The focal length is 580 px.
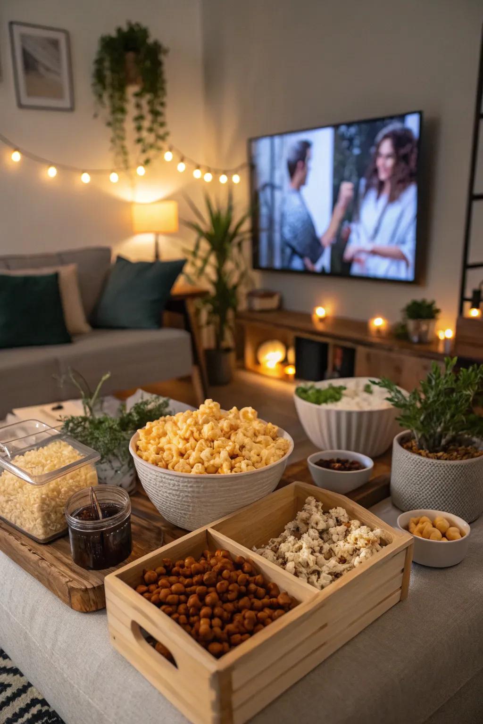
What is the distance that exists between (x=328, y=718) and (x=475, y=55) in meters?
3.00

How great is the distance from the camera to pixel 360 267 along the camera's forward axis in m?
3.57

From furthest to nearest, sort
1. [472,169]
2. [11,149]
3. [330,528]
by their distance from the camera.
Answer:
[11,149]
[472,169]
[330,528]

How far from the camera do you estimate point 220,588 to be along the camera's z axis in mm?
877

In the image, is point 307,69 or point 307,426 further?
point 307,69

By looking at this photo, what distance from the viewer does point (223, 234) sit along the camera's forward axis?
4008 mm

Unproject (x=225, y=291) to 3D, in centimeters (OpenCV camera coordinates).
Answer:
(-11, -49, 402)

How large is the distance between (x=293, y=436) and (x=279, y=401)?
739mm

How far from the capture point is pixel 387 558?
94cm

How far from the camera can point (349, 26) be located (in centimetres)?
336

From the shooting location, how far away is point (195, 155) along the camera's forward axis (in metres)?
4.50

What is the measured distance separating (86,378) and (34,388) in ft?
0.91

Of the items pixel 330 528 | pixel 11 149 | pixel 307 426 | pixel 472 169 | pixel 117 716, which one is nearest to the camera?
pixel 117 716

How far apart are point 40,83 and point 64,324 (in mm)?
1668

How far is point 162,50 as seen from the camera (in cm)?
404

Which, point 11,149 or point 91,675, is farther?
point 11,149

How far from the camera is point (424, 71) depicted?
120 inches

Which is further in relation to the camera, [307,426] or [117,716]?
[307,426]

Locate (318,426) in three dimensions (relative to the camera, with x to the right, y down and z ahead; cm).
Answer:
(20, 17, 154)

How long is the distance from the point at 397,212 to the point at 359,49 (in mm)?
980

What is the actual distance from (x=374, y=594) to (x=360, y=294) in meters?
2.90

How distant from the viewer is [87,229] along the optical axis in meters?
4.08

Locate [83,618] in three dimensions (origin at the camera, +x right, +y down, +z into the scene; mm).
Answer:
(-268, 436, 992)
